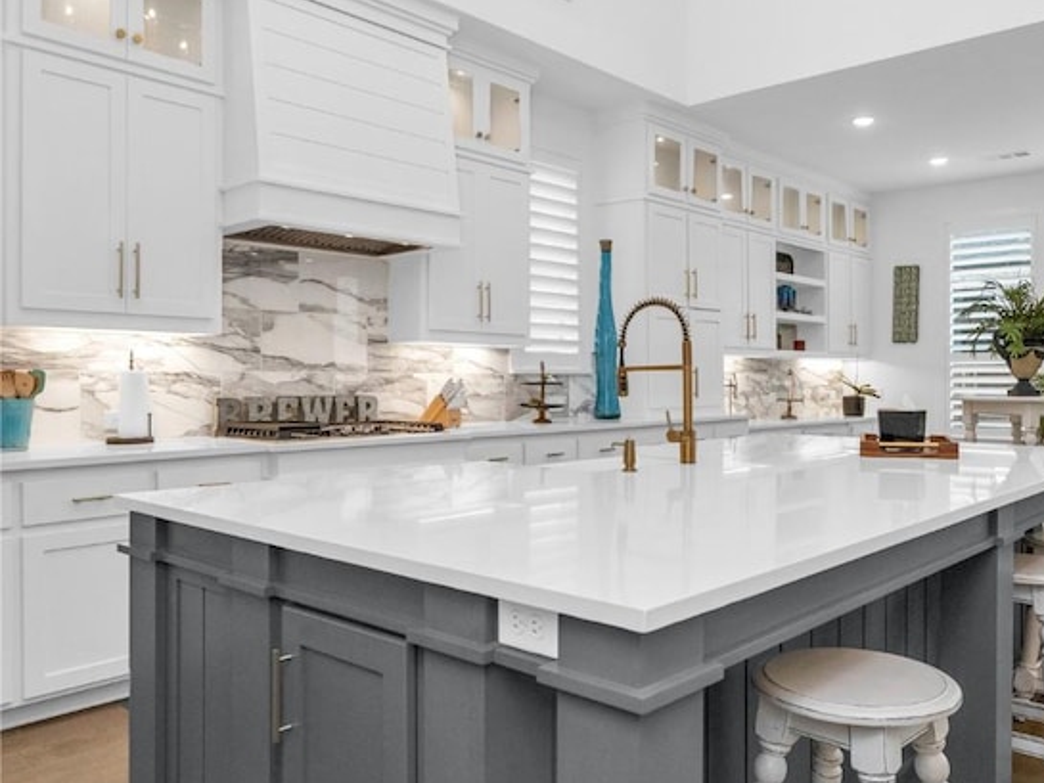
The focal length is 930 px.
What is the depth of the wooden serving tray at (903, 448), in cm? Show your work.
Edges: (859, 447), (959, 448)
Actual size ≈ 31.9 cm
Size in the image = √((959 − 859)² + (448 − 447)²) = 100 px
Depth = focal length × actual size ÷ size in the image = 930 × 31.9 ÷ 100 = 296.7 cm
